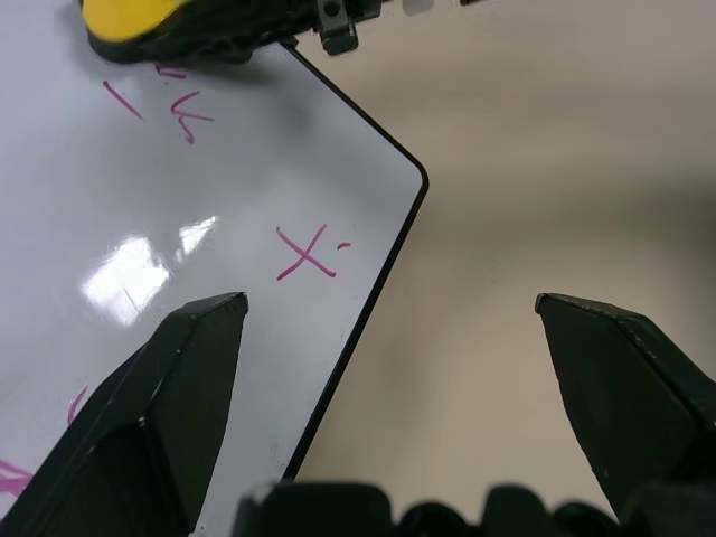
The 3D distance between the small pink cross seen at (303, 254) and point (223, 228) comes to 0.037 metres.
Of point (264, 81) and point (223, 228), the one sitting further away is point (264, 81).
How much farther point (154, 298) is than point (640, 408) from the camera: 0.089 metres.
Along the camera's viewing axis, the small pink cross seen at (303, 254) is 0.199 metres out.
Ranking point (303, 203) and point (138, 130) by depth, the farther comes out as point (303, 203).
